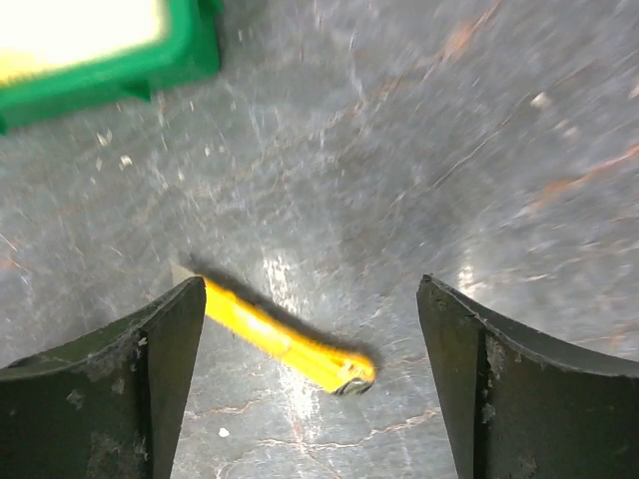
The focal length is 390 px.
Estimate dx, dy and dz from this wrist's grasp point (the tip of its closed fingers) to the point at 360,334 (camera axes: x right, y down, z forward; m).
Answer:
(0.029, 0.041, 0.094)

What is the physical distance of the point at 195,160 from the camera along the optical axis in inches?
10.36

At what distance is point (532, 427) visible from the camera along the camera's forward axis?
74 mm

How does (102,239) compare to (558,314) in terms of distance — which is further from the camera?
(102,239)

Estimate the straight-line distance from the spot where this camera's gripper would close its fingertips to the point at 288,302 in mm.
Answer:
108

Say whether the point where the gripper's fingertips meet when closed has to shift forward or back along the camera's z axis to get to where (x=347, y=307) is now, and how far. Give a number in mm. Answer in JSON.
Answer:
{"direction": "forward", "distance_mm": 95}

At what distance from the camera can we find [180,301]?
0.122 m

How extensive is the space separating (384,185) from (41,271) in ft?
0.880

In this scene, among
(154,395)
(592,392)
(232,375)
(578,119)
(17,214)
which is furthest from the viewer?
(17,214)

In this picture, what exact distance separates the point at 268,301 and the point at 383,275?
77 millimetres

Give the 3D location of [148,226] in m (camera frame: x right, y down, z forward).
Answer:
(-0.120, -0.010, 0.274)

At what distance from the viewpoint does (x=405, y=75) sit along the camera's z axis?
0.229 m

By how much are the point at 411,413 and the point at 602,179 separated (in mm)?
172

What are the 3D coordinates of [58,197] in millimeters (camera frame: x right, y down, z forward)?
(-195, -32, 291)

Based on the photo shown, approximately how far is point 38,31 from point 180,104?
3.27 inches

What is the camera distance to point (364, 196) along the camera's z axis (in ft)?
0.782

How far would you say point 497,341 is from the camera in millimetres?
87

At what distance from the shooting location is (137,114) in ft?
0.891

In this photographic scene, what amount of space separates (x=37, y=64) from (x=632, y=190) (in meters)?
0.329

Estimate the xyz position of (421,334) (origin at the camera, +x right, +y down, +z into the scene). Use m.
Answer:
(0.063, 0.057, 0.235)

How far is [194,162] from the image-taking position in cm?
26.3

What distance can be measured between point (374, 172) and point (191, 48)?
0.396 feet

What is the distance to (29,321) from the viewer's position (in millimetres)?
304

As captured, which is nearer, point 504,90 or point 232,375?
point 504,90

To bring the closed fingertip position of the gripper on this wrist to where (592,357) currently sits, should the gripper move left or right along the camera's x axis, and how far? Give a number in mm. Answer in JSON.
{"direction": "right", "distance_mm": 56}

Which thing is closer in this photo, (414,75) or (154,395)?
(154,395)

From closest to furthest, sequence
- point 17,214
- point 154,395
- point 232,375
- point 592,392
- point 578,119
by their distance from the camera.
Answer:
point 592,392
point 154,395
point 578,119
point 232,375
point 17,214
